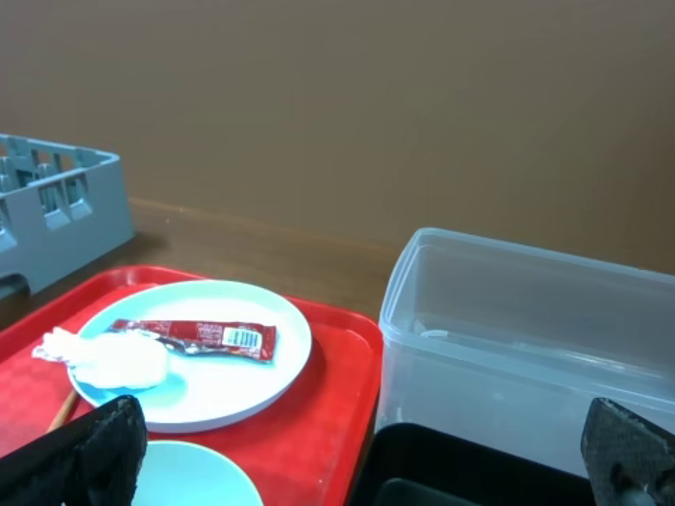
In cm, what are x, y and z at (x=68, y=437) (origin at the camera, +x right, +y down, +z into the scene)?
(-4.3, 2.9, 7.5)

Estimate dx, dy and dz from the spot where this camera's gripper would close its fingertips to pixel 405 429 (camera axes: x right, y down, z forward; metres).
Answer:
(0.037, 0.075, 0.187)

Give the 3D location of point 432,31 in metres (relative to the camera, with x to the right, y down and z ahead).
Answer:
(0.108, -0.252, 0.510)

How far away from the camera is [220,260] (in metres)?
0.550

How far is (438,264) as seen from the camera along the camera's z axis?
418mm

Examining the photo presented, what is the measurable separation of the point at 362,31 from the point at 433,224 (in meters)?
0.253

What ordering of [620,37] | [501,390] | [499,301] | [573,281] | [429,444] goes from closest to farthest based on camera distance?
[501,390] → [429,444] → [573,281] → [499,301] → [620,37]

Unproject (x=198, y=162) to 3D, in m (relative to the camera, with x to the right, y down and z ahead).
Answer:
(-0.196, -0.129, 0.662)

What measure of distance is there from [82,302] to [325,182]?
0.321m

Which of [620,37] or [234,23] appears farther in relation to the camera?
[234,23]

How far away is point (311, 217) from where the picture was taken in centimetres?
64.8

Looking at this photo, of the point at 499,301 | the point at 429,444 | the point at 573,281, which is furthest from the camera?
the point at 499,301

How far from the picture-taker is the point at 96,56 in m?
0.639

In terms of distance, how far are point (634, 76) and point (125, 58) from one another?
2.066ft

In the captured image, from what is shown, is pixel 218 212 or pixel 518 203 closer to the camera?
pixel 518 203

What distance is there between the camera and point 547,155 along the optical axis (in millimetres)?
528

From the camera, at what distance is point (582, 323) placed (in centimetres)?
40.0

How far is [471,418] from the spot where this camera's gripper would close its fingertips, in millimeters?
202

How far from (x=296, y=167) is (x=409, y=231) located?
177 millimetres

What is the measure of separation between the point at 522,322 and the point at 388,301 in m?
0.192

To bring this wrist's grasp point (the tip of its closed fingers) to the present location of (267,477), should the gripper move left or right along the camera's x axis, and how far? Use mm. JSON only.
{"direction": "left", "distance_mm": 49}

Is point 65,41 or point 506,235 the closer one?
point 506,235

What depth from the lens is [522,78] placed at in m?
0.502

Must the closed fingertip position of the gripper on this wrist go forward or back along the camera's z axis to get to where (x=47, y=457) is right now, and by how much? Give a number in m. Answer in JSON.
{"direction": "back", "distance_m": 0.025}

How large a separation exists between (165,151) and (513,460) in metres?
0.600

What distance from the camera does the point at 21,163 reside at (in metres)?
0.587

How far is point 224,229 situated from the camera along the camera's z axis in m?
0.630
